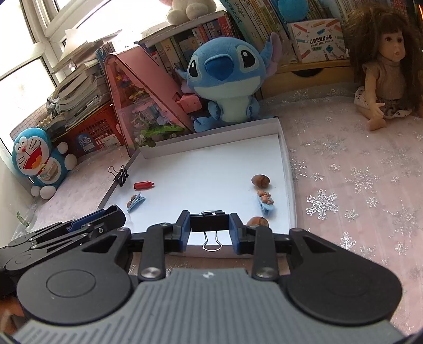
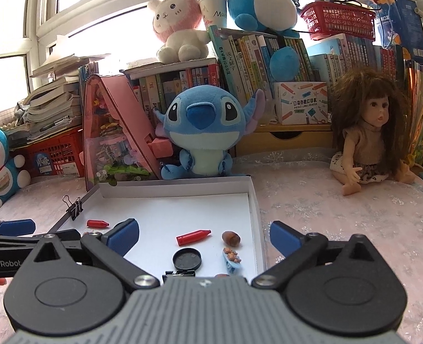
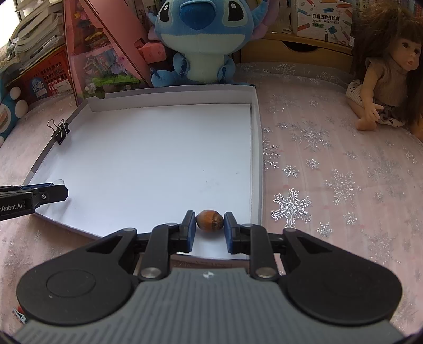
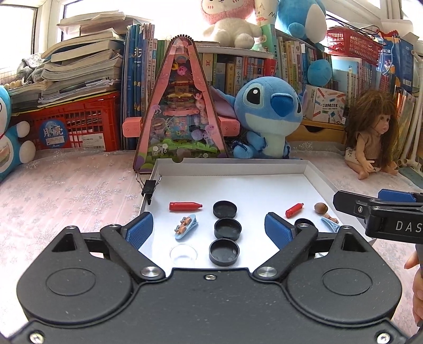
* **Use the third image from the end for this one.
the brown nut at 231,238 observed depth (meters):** 0.240
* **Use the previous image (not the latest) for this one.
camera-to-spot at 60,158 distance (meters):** 0.244
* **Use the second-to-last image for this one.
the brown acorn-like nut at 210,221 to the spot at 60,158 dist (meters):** 0.260
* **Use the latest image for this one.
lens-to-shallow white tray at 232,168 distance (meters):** 0.355
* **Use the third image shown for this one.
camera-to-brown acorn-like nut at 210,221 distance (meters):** 0.139
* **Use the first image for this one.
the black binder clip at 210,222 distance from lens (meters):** 0.143
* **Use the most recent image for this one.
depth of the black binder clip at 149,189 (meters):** 0.254
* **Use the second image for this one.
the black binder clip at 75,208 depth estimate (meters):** 0.292
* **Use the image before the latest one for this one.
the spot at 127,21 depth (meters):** 0.244
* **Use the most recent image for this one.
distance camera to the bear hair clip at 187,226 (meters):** 0.227
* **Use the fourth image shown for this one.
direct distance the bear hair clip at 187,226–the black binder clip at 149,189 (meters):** 0.072
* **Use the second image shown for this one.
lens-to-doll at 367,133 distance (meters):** 0.312
